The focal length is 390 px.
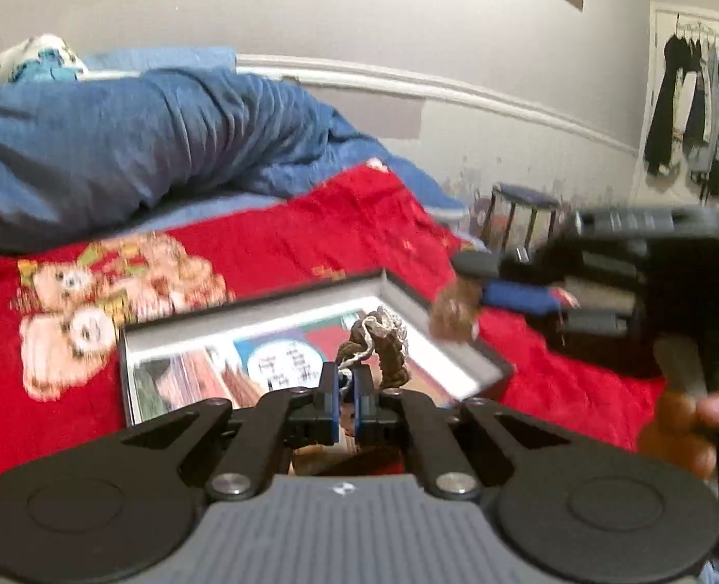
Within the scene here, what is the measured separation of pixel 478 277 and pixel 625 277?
0.077 meters

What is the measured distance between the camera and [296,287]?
0.428 m

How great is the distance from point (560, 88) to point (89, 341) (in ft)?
7.223

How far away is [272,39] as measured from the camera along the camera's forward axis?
1.042 meters

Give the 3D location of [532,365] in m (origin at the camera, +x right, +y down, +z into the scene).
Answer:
(0.199, 0.086, 0.405)

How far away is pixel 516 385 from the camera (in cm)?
37.5

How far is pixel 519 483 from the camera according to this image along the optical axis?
57 mm

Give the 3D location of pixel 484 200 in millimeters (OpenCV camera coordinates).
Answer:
(600, -433, 1737)

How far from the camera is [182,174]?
0.686 m

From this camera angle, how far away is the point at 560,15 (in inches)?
55.86

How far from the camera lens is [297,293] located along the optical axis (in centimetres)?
42.8

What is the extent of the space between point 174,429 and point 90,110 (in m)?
0.641

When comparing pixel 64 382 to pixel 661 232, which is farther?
pixel 64 382

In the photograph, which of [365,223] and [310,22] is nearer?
[365,223]

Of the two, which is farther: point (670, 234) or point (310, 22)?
point (310, 22)

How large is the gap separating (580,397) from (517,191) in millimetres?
1340

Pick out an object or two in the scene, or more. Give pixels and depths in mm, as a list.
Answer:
- rolled blue duvet (117, 142): 514 mm
- stool (527, 194): 1464 mm
- open black box (257, 308): 404 mm

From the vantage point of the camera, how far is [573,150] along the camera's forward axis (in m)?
1.885
